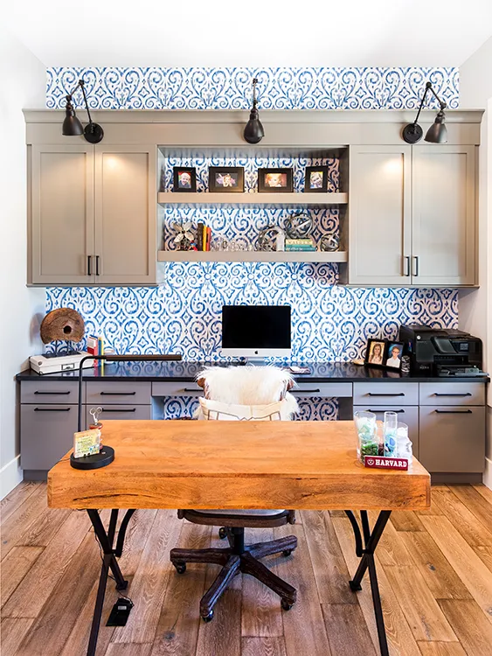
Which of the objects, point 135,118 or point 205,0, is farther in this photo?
point 135,118

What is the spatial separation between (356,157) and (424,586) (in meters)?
2.78

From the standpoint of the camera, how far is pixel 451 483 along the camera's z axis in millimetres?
3357

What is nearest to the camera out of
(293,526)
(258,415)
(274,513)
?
(274,513)

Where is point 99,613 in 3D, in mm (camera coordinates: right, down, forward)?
(-535, 1039, 1685)

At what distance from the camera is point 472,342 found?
338cm

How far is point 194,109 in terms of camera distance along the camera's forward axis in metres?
3.44

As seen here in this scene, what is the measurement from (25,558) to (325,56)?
3.90m

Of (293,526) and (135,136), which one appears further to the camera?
(135,136)

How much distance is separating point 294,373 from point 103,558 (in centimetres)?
192

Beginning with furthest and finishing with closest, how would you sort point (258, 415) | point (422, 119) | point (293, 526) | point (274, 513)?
point (422, 119) → point (293, 526) → point (258, 415) → point (274, 513)

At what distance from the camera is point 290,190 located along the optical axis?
3623 mm

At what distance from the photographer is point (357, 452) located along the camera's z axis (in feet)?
5.54

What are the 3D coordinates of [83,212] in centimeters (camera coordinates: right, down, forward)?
(-122, -86, 347)

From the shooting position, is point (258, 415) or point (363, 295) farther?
point (363, 295)

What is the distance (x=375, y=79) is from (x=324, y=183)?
3.34ft

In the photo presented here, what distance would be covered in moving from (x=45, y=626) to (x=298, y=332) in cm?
262

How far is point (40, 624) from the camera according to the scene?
189 centimetres

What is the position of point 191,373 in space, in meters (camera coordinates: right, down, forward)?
(-0.39, 0.33, 3.36)

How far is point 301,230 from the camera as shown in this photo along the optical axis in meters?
3.67

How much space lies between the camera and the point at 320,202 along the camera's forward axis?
3.47m

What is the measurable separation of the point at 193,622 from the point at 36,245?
277cm

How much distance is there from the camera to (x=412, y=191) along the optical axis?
135 inches
